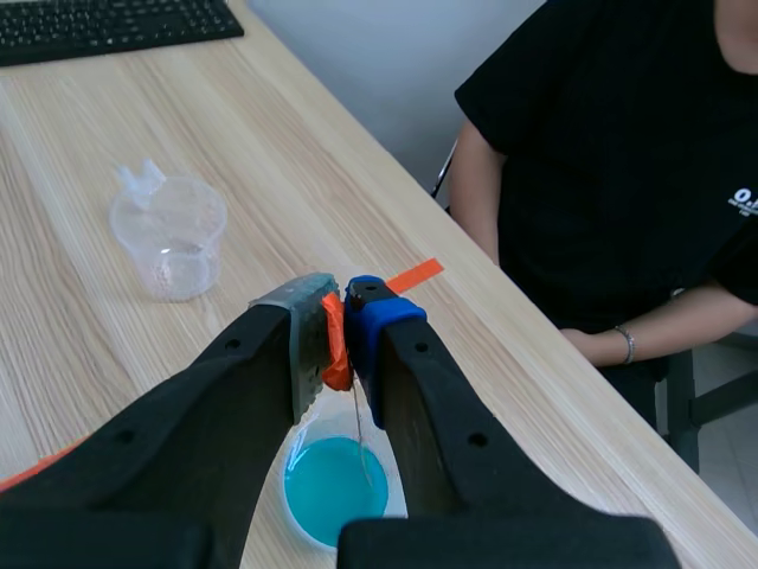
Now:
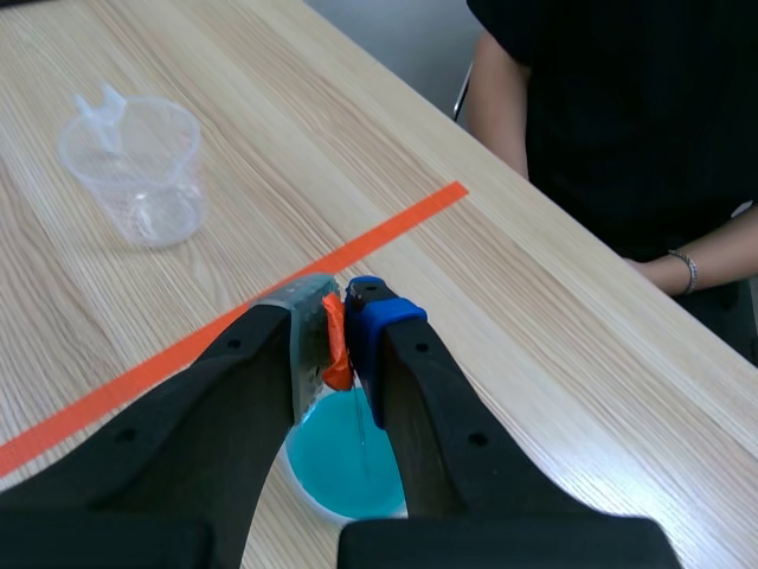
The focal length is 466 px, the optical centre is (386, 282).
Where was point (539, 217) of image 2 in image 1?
[500, 296]
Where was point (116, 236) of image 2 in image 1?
[140, 286]
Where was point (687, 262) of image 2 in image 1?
[627, 337]
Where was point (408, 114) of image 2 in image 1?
[397, 193]
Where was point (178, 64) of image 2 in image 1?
[201, 130]
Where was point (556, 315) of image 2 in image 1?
[505, 384]
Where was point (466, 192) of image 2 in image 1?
[441, 269]
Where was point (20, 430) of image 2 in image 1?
[52, 451]
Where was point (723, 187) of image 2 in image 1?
[657, 278]
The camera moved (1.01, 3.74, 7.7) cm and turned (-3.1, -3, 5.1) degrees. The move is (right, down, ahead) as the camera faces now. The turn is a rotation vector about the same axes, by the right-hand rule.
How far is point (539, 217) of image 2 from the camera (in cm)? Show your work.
In image 1: (500, 296)
Lens distortion: small
Corrected for the turn = (500, 296) rotated by (3.1, 3, -5.1) degrees = (526, 259)
Disparity in y = 259 − 217 = 42 px
Pixels from centre = 259 − 282 = -23 px
Depth = (focal length × move down − pixels from centre × move ahead) ÷ disparity = (466 × 3.74 − (-23) × 7.7) ÷ 42 = (1742.84 − (-177.1)) ÷ 42 = 1919.94 ÷ 42 = 45.7 cm
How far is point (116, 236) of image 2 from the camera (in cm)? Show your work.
In image 1: (140, 286)
Lens distortion: small
Corrected for the turn = (140, 286) rotated by (3.1, 3, -5.1) degrees = (171, 281)
Disparity in x = 171 − 116 = 55 px
Pixels from centre = 171 − 386 = -215 px
Depth = (focal length × move right − pixels from centre × move ahead) ÷ disparity = (466 × 1.01 − (-215) × 7.7) ÷ 55 = (470.66 − (-1655.5)) ÷ 55 = 2126.16 ÷ 55 = 38.7 cm
